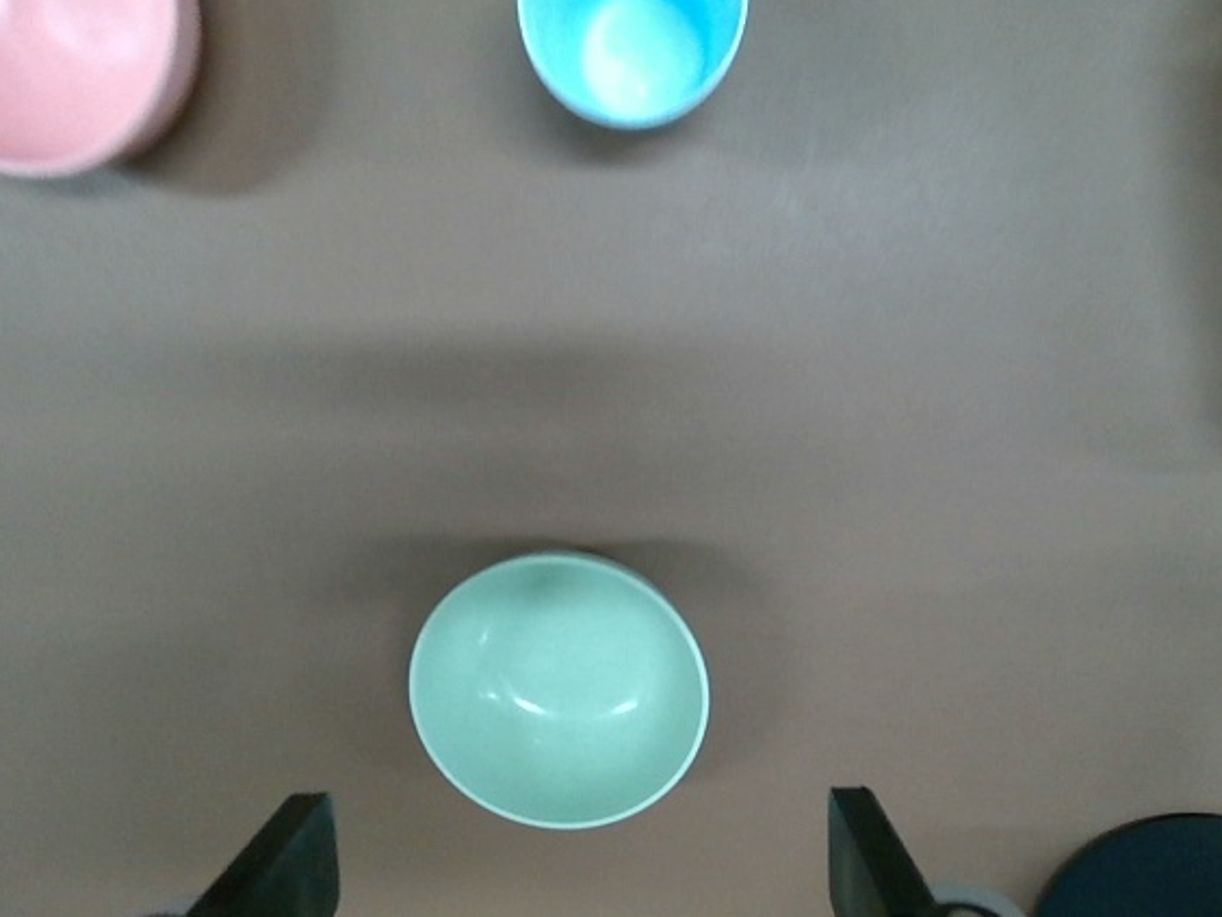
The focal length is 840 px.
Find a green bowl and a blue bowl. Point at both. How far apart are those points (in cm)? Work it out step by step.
Green bowl: at (560, 699), depth ≈ 42.1 cm
Blue bowl: at (631, 48), depth ≈ 34.9 cm
Difference in the image plane ≈ 29.1 cm
Depth difference = 42.1 - 34.9 = 7.2 cm
Total distance = sqrt(difference in the image plane^2 + depth difference^2) = sqrt(29.1^2 + 7.2^2) = 30.0 cm
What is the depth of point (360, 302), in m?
0.38
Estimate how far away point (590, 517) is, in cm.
40.6
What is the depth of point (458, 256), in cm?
37.6
